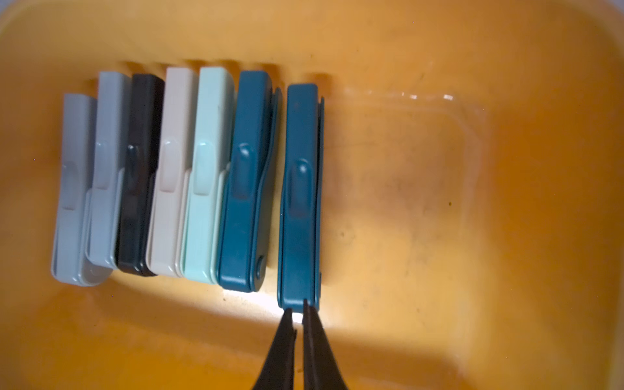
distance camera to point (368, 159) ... 169 mm
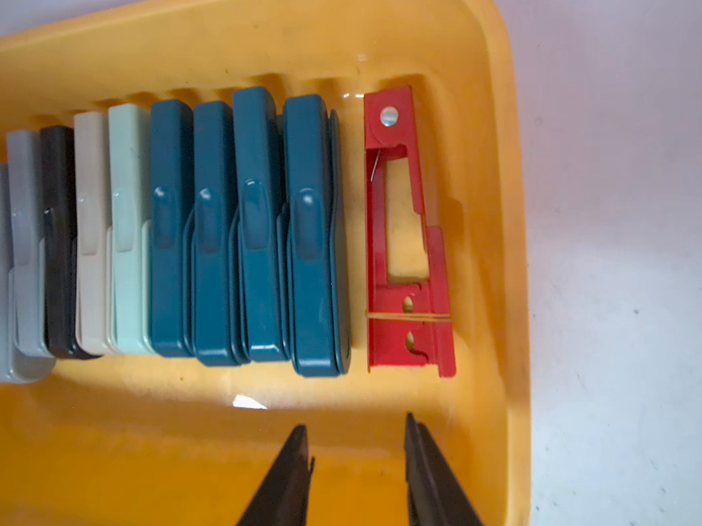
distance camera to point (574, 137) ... 171 mm
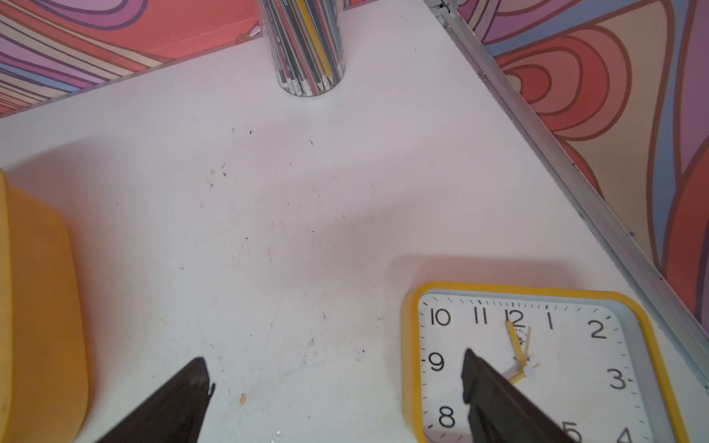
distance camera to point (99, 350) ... 212 mm
